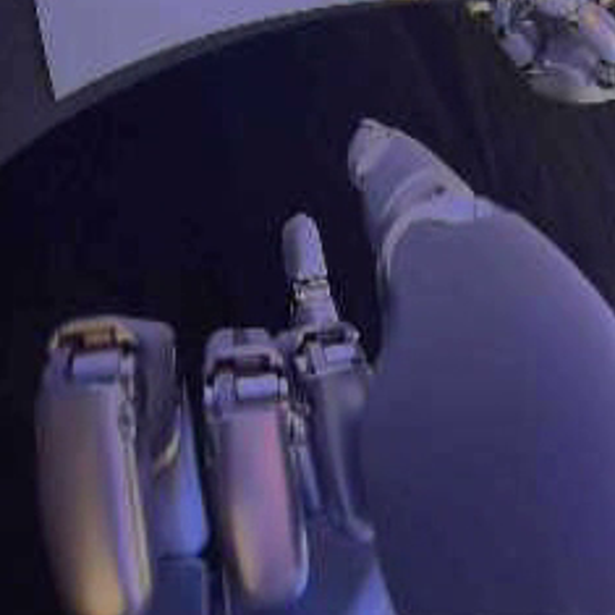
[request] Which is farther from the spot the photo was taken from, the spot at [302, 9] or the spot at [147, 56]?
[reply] Measured from the camera, the farther of the spot at [302, 9] and the spot at [147, 56] is the spot at [302, 9].
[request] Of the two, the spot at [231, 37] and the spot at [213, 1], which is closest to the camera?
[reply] For the spot at [231, 37] versus the spot at [213, 1], closer to the camera is the spot at [213, 1].
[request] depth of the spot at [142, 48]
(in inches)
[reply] Along the camera's viewing axis, the spot at [142, 48] is 8.1 inches out.
